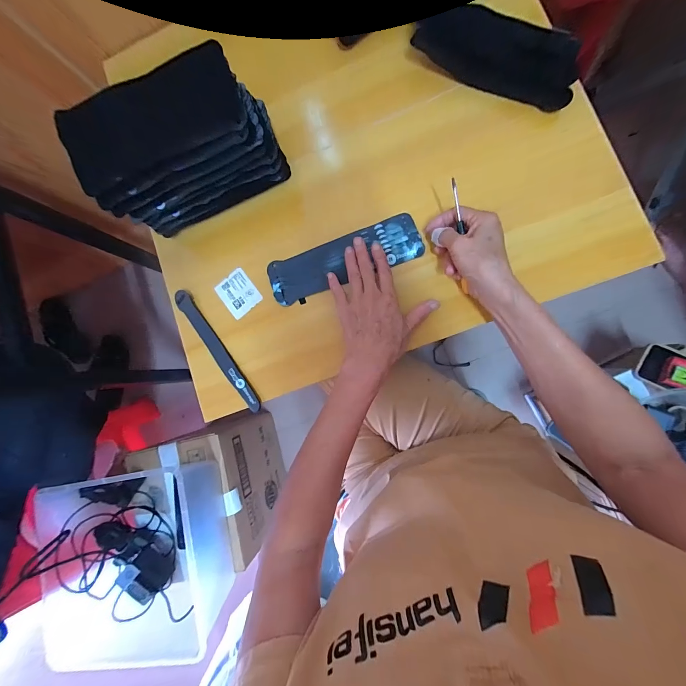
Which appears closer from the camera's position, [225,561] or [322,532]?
[322,532]

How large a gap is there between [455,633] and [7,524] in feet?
2.381

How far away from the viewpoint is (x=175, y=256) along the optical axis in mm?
464

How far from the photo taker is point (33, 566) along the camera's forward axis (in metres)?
0.527

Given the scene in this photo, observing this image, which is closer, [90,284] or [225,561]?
[225,561]

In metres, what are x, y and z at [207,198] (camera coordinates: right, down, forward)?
(-0.180, -0.192, 0.413)

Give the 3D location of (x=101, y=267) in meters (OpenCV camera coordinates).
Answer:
(-0.789, -0.247, 1.019)

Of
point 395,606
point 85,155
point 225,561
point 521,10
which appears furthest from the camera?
point 225,561

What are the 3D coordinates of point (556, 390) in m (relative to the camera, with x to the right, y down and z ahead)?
(0.213, 0.047, 0.310)

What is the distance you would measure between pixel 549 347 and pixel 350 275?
22.7cm

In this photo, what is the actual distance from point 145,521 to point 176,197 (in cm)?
67.5

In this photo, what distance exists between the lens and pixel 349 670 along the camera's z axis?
190 millimetres

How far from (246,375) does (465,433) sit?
0.310 m

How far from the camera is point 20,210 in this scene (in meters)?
0.608

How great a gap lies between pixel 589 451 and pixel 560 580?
163 mm

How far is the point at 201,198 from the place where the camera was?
0.409 metres

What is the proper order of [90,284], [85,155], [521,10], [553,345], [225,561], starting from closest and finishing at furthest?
1. [553,345]
2. [85,155]
3. [521,10]
4. [225,561]
5. [90,284]

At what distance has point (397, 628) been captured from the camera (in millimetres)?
199

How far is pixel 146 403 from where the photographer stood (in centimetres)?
102.5

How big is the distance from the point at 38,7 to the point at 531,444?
0.895 m

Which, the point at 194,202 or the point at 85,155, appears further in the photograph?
the point at 194,202

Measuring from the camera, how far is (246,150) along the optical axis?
358 mm

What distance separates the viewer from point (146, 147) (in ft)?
1.101
